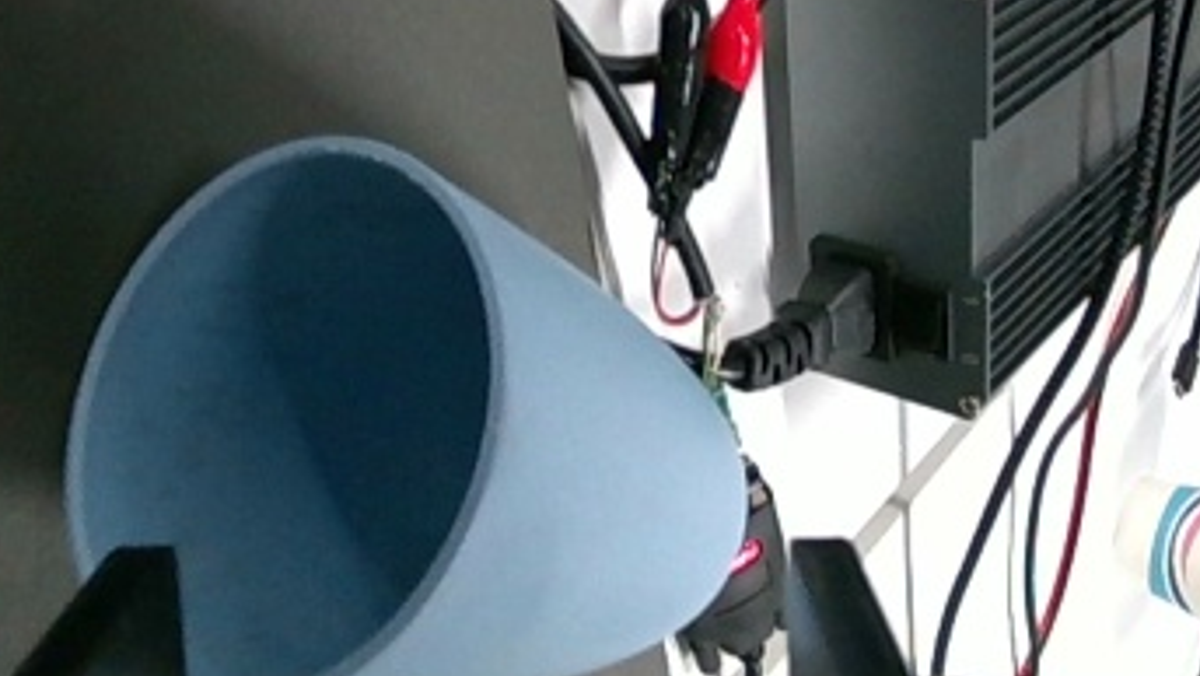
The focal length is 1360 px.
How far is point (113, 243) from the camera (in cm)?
20.4
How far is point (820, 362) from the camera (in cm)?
33.1
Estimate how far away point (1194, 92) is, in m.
0.422
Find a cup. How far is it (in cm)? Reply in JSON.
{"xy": [428, 474], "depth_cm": 22.7}
